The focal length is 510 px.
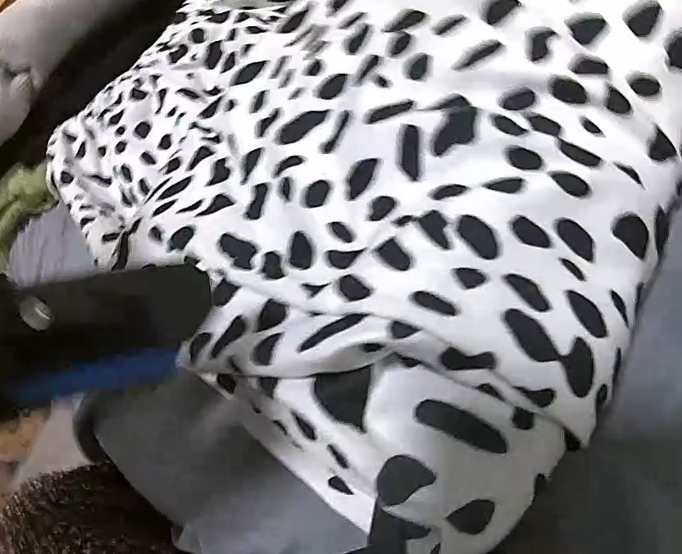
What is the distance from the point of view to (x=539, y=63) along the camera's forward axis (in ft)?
0.474

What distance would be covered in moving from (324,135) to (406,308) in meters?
0.078

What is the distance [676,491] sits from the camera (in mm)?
104

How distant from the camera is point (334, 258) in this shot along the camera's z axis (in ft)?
0.481

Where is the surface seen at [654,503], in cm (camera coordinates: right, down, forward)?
(8.4, 5.9, 10.6)

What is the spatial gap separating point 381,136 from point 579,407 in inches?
3.96

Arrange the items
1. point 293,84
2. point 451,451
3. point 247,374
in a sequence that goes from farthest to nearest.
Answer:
point 293,84
point 247,374
point 451,451

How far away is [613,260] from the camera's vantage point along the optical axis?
0.121 m

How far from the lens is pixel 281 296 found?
14.7 centimetres

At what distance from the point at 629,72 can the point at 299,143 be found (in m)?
0.114

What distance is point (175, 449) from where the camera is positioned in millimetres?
174

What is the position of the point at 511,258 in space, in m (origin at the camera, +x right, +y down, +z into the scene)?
(0.043, -0.005, 0.123)

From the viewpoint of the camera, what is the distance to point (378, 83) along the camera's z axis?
172 mm

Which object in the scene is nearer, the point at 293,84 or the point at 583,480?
the point at 583,480

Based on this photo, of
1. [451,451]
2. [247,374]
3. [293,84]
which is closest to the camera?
[451,451]

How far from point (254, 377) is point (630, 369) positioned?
108mm

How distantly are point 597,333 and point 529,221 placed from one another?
34 millimetres

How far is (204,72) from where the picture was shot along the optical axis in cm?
26.1

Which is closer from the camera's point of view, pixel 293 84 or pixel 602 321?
pixel 602 321

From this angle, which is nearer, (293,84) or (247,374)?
(247,374)

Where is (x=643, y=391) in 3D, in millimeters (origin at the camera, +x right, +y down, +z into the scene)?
(85, 30, 120)

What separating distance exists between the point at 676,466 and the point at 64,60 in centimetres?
45.1

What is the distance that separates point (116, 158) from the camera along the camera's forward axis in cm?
25.4
